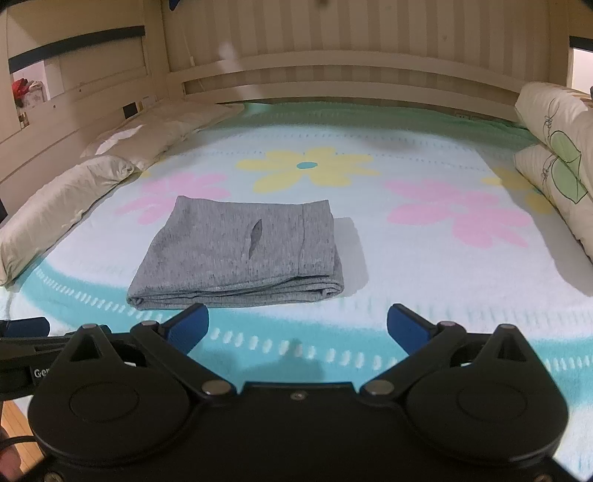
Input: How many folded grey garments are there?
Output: Just one
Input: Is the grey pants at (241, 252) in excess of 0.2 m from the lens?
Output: Yes
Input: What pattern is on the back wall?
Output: Vertical stripes
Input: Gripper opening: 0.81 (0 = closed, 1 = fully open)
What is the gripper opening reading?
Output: 0.81
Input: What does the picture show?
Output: A folded grey garment lies on a flowery blanket in a bed-like enclosure with cushions at the sides, seen from behind a black two-fingered gripper.
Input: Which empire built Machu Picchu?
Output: The Inca Empire built Machu Picchu in the 15th century.
